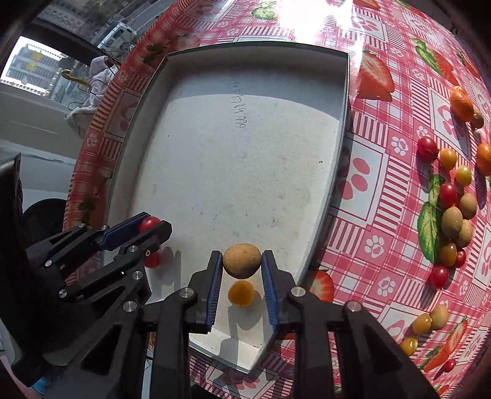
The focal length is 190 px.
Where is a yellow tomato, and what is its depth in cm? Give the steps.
Position in the image: (241, 293)
Edges: (227, 293), (255, 293)
Span in the image = 255 - 227 = 28 px
True span ~ 2.2 cm
Depth = focal length * true span / span in the image = 190 * 2.2 / 28 = 14.9 cm
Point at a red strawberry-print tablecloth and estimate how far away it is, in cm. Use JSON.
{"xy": [384, 215], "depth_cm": 11.9}
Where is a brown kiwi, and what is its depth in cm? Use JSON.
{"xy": [241, 260], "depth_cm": 11.0}
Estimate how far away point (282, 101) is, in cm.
14.4
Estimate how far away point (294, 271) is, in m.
0.139
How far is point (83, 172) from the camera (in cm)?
17.0
